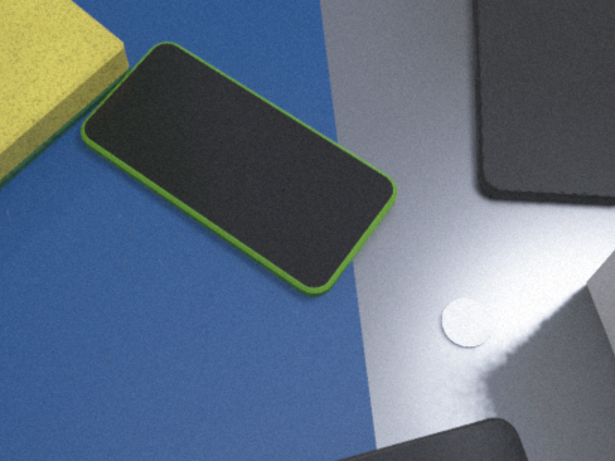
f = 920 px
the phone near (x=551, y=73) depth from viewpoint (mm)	468
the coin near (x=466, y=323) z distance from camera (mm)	421
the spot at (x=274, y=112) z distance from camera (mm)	454
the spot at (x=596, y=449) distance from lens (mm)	403
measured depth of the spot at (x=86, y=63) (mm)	439
